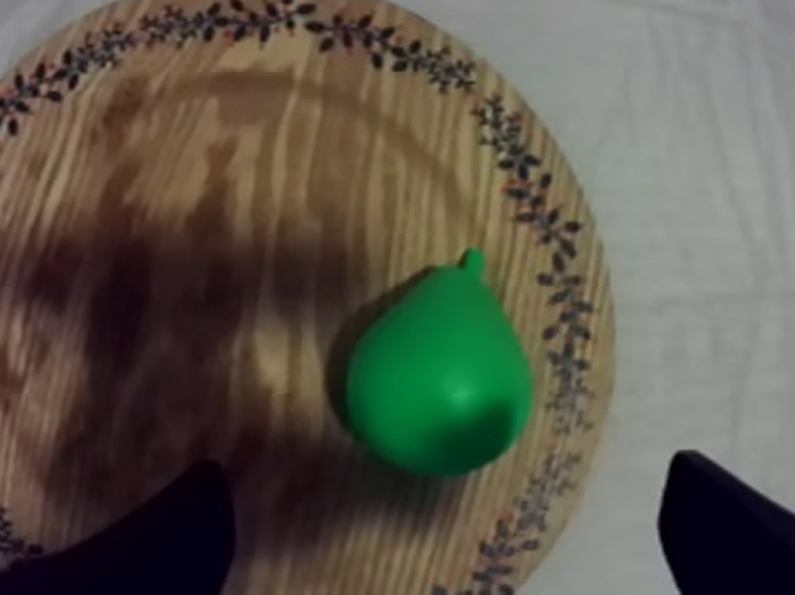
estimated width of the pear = 7 cm
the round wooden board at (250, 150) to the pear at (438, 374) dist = 14 cm
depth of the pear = 24 cm
